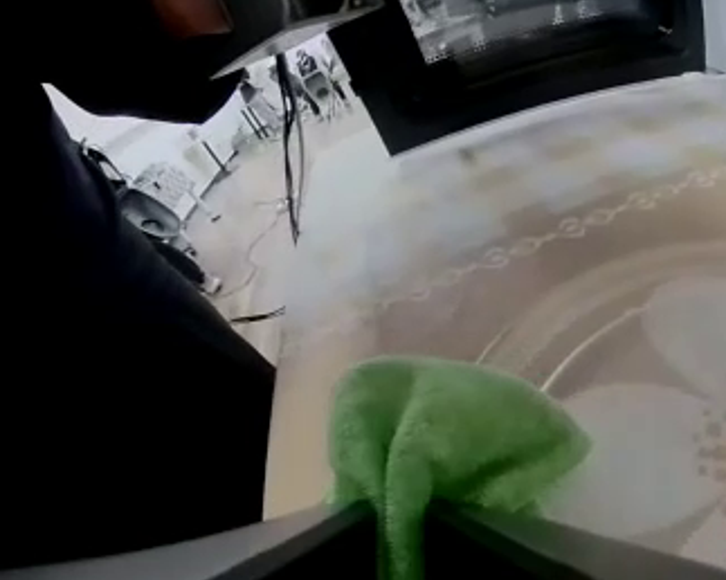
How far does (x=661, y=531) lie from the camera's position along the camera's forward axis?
0.070 meters

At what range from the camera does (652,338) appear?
0.117 metres

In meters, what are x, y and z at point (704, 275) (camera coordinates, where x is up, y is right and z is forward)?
(0.013, 0.165, 0.121)

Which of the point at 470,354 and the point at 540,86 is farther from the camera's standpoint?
the point at 540,86

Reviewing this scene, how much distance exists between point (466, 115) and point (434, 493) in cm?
33.2

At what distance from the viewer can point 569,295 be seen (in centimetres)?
15.4

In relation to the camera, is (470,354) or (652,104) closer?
(470,354)

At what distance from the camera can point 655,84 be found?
25.0cm

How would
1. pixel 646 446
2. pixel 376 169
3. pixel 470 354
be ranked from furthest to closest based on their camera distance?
pixel 376 169, pixel 470 354, pixel 646 446

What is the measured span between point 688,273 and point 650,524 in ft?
0.401

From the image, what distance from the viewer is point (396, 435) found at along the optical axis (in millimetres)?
105

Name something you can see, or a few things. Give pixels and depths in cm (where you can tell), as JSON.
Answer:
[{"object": "dark sleeve", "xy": [95, 32]}, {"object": "green cloth", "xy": [450, 439], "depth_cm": 10.3}, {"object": "worktop", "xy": [416, 248], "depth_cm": 24.5}]

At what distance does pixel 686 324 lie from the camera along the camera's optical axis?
11.2cm

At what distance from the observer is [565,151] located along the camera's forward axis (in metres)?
0.246

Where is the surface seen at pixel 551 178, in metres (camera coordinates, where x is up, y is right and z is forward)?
(0.087, 0.138, 0.230)

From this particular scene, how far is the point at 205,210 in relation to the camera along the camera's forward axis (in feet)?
13.556

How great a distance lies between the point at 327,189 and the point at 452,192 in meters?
0.185

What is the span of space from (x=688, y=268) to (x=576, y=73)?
0.241m
